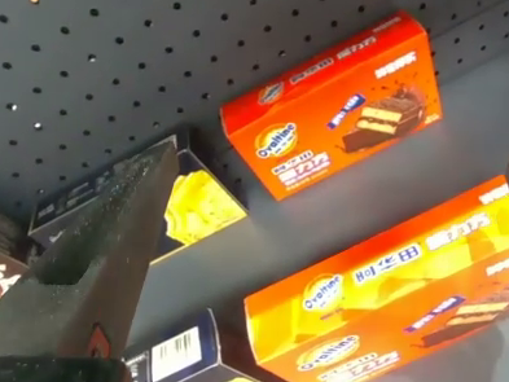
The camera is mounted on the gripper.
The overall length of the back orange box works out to 17.9 centimeters.
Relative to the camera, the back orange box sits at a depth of 35.2 centimeters.
